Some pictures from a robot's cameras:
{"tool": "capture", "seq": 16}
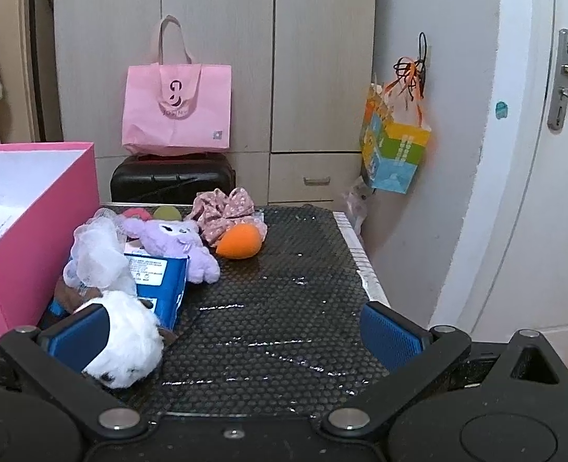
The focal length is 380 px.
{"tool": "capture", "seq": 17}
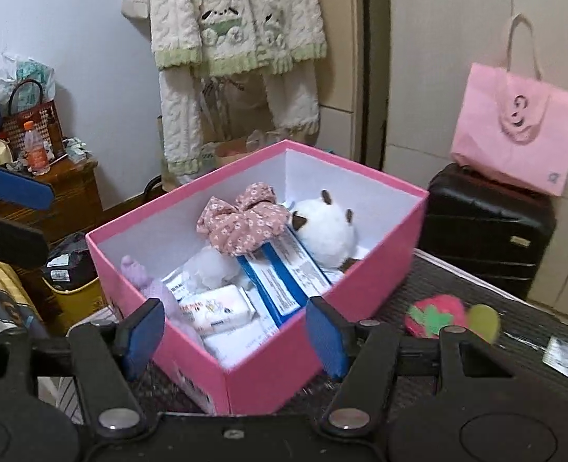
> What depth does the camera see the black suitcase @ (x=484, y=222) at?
86.3 centimetres
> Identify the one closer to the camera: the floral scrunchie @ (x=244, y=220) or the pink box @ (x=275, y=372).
the pink box
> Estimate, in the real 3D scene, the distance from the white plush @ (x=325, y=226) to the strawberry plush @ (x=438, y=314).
15.6 centimetres
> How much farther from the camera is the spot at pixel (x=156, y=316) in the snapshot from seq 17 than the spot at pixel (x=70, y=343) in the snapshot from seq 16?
3.0 centimetres
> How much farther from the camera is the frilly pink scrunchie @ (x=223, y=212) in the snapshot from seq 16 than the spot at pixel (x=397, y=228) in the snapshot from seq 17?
16.3 centimetres
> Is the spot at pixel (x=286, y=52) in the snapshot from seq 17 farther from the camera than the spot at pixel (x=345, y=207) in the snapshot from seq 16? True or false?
false
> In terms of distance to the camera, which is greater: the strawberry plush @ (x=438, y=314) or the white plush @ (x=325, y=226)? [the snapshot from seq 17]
the white plush
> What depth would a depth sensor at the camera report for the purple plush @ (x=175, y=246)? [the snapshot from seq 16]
40.4 centimetres
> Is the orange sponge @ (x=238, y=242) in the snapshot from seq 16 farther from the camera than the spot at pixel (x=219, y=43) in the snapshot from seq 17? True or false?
false
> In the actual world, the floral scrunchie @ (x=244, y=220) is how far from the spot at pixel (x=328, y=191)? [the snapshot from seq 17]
14.3 centimetres
